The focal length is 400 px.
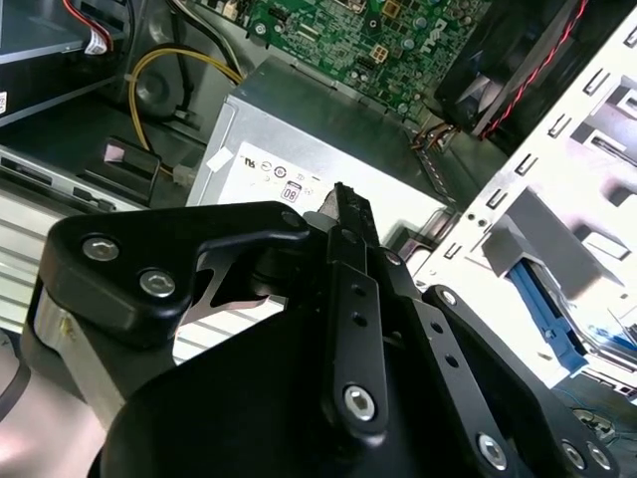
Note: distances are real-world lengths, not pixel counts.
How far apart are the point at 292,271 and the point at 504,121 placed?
14.8cm

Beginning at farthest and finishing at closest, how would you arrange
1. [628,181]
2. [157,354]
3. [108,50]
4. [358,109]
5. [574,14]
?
[628,181] > [358,109] > [108,50] > [574,14] > [157,354]

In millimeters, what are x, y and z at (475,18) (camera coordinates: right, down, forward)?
(119, -164, 294)

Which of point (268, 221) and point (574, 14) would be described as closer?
point (268, 221)

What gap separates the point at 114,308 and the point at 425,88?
313mm

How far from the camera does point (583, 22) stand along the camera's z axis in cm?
17.2

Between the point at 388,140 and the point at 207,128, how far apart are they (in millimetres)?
172

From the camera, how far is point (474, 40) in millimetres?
249

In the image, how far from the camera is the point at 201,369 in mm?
65

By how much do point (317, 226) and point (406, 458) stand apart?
0.235 ft

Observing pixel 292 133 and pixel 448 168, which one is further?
pixel 448 168

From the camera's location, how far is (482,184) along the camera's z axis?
229 mm

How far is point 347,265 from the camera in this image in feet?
0.334

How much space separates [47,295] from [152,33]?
0.309 meters

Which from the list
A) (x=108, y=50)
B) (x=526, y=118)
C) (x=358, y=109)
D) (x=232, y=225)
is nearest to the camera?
(x=232, y=225)

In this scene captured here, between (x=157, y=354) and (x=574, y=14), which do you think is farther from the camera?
(x=574, y=14)

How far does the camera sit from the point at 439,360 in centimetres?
7.8

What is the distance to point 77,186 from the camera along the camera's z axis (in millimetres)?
215

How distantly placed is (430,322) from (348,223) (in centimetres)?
4.9

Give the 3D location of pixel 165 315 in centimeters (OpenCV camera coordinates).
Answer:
(-2.6, 1.4, 6.8)

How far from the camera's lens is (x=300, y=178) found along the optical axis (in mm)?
217

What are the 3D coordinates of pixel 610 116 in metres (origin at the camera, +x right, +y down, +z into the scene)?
(0.254, -0.104, 0.337)

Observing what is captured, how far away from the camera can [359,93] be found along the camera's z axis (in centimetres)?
33.1
